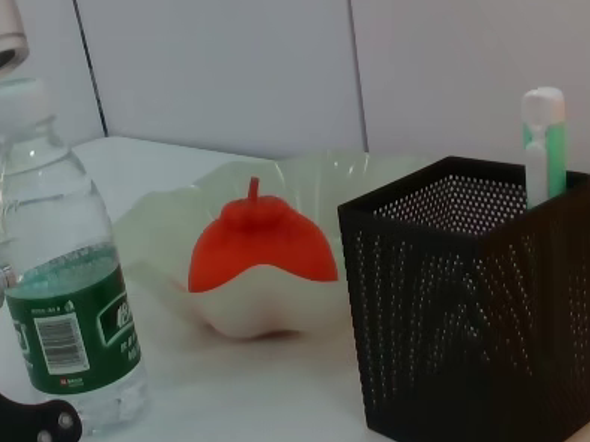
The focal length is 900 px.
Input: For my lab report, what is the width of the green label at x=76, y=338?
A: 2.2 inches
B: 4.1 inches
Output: A
